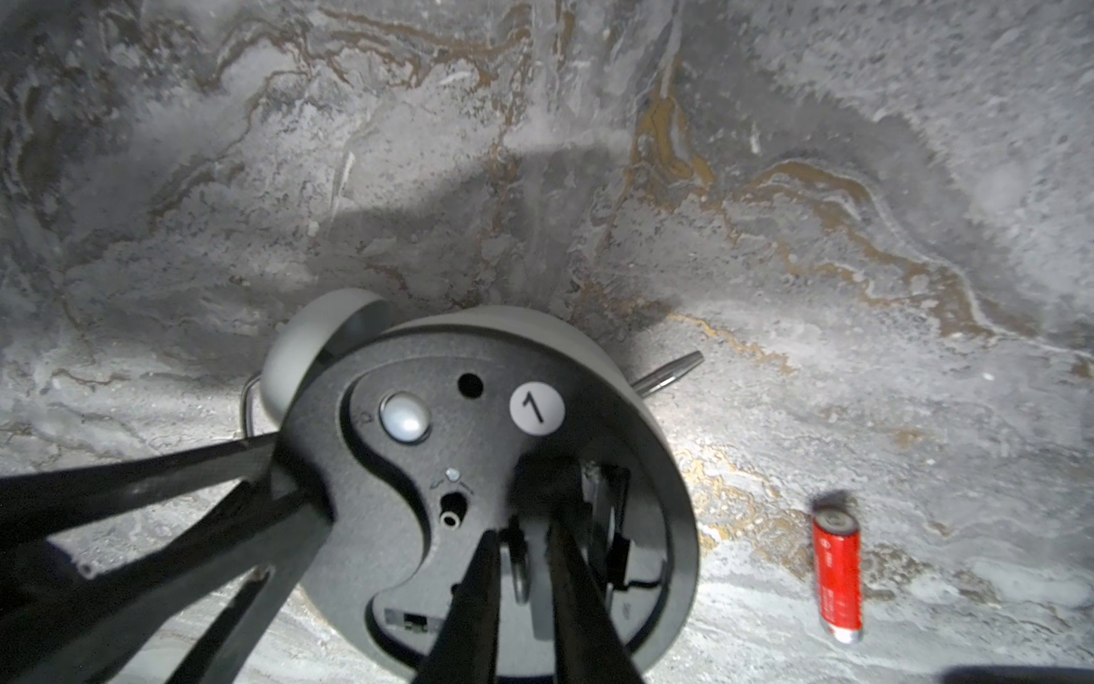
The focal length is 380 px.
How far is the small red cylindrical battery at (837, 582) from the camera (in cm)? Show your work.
Real size ≈ 5.0 cm
Endpoints: (835, 509), (839, 640)
Size in pixels = √((839 − 835)² + (640 − 509)²) = 131 px
Distance = focal length × real size / size in pixels = 380 × 5.0 / 131 = 14.5 cm
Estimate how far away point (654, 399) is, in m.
0.14
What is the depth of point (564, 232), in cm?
12.9
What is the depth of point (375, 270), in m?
0.14
